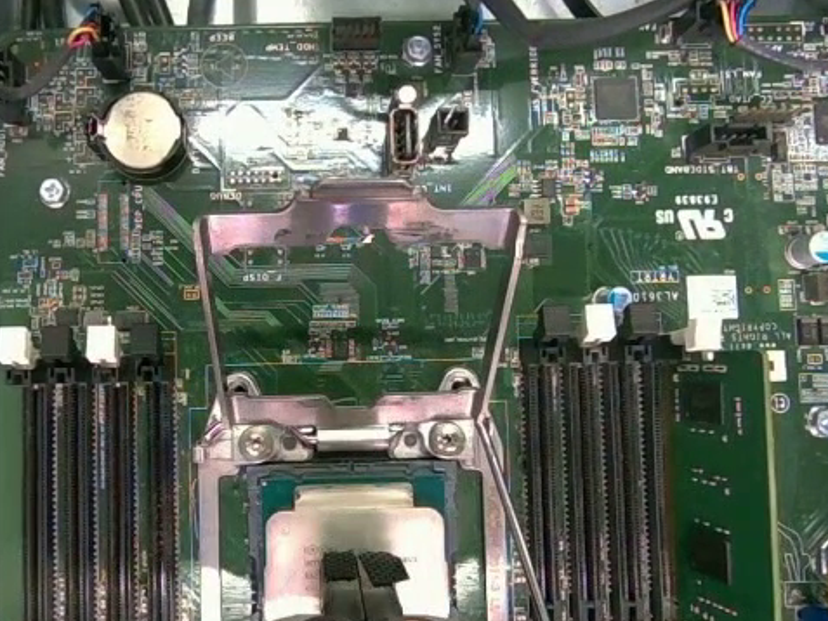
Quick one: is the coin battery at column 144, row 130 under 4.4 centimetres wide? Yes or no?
yes

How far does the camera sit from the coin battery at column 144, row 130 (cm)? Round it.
about 17 centimetres

